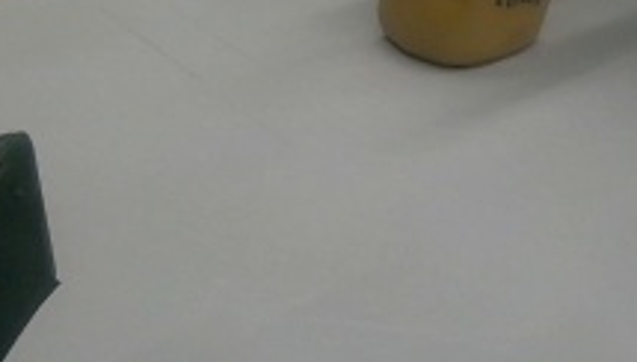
The spot at pixel (x=522, y=348) is how far from the camera, in cm? Format: JSON
Answer:
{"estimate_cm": 16.6}
between the spot at pixel (x=478, y=19) and the spot at pixel (x=185, y=339) which is further from camera
Format: JSON
Answer:
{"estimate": "spot at pixel (x=478, y=19)"}
Compute the depth of the spot at pixel (x=472, y=10) in camera coordinates. I need it in cm. Format: JSON
Answer:
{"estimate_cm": 28.0}
Find the depth of the spot at pixel (x=608, y=117). I need it in cm. Format: JSON
Answer:
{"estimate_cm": 26.5}
Guess how far the spot at pixel (x=339, y=13) is from the lens. I need it in cm. Format: JSON
Answer:
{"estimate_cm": 35.2}
